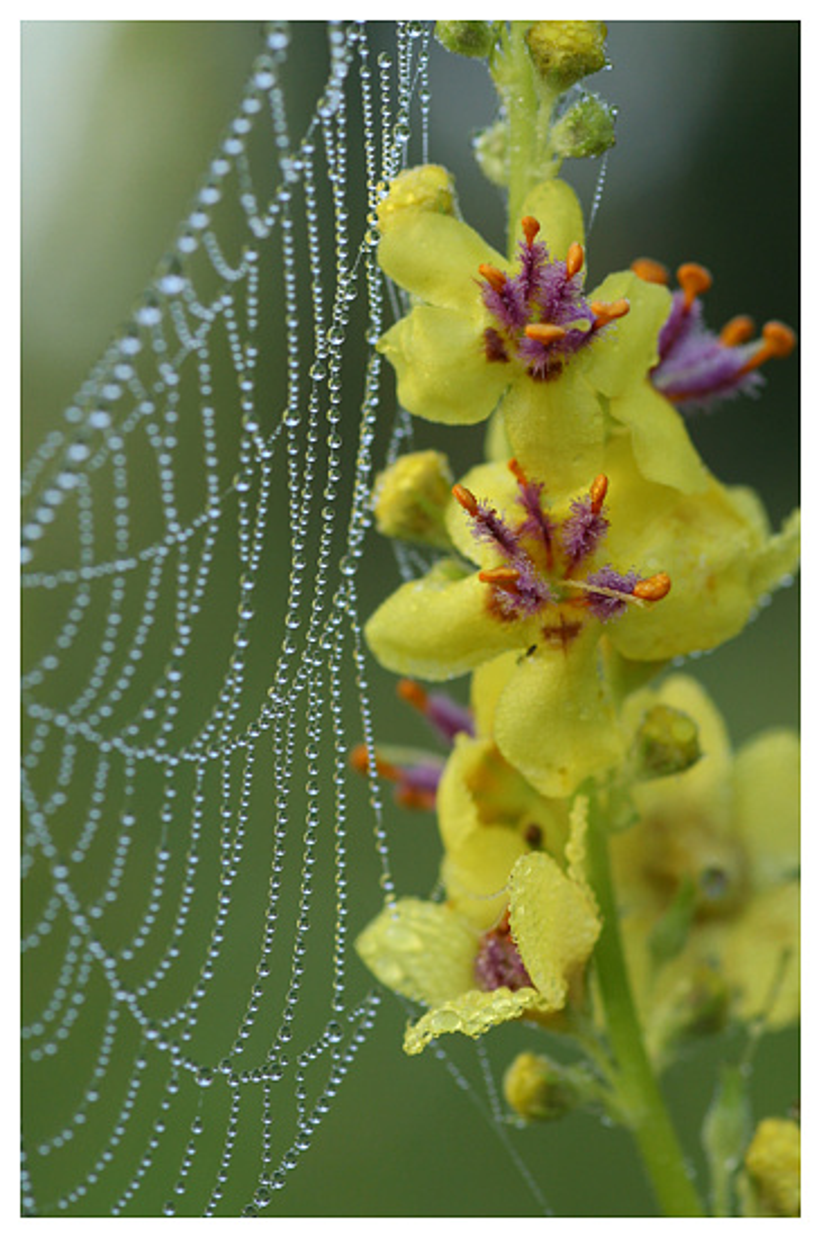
Q: does the flower center at (554, 561) exceed 20 cm in distance from the camera
A: No.
Q: What's the range from the camera to the green stem at (633, 1050), in centimetres?
A: 11.2 cm.
Q: Find the depth of the mullein flower at (579, 599). (in centimetres)
A: 10.9 cm.
